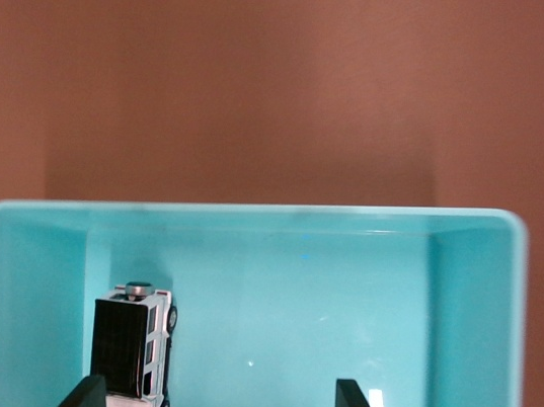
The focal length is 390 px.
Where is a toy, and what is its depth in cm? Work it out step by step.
Location: (136, 316)
Edge pixels: (91, 358), (168, 364)
Size in the image = √((168 − 91)² + (364 − 358)²) = 77 px
Real size ≈ 5.6 cm
Distance = focal length × real size / size in the image = 390 × 5.6 / 77 = 28.4 cm
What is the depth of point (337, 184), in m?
0.29
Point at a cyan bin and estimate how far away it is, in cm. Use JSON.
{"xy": [300, 298], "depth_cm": 29.2}
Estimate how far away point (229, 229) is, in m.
0.30
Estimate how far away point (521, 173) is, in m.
0.27
